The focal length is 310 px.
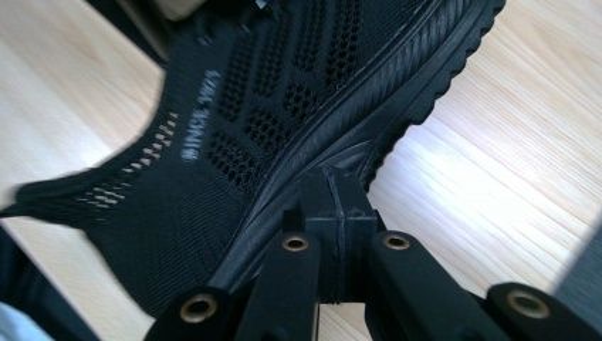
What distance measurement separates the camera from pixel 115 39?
0.769 feet

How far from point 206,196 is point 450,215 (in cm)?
15.3

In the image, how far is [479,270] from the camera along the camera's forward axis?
0.612 ft

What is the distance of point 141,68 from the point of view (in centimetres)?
22.7

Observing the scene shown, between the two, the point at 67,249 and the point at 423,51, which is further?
the point at 67,249

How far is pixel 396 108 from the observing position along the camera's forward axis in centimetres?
11.3

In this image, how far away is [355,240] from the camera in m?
0.08

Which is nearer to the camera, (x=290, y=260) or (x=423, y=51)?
(x=290, y=260)

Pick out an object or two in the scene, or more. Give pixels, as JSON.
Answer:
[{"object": "shoe", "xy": [284, 107]}]

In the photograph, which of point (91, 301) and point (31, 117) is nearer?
point (91, 301)

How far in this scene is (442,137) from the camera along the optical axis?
0.678 feet

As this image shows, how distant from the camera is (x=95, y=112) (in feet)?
0.72

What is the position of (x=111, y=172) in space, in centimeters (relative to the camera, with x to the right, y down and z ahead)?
(-12.4, 0.2, 20.2)

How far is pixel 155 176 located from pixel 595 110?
0.30m

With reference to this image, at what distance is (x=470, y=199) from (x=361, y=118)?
0.12 metres

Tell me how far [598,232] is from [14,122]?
0.40 meters

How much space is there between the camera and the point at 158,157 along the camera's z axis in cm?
20.4

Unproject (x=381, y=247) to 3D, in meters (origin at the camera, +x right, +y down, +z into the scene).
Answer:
(0.018, 0.018, 0.070)
